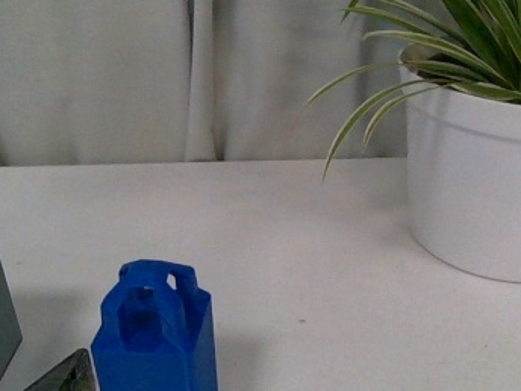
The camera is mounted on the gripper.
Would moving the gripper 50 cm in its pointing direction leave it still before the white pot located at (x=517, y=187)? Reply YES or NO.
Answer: NO
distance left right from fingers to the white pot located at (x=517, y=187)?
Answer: 0.133 m to the right or so.
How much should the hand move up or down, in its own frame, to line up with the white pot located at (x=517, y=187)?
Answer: Shift 0.092 m down.
